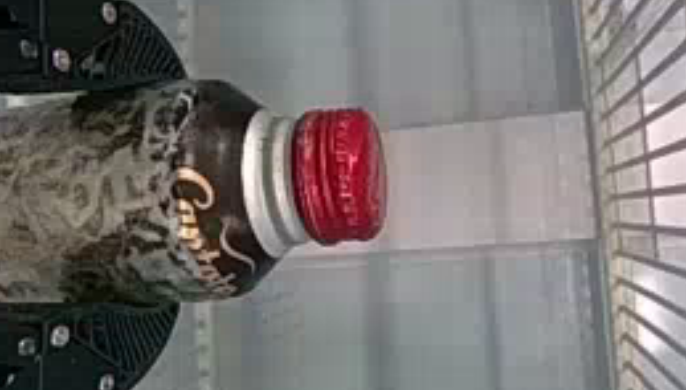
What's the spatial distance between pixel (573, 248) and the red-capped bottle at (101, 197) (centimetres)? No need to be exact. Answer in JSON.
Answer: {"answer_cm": 32}
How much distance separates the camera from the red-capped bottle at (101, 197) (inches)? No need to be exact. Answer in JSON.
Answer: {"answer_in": 5}
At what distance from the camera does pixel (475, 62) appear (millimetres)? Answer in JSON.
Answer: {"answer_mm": 395}
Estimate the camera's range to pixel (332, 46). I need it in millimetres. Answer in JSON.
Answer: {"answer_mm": 420}
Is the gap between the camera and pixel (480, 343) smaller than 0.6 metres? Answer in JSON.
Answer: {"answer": true}
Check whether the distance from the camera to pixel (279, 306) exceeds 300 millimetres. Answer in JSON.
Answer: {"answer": true}
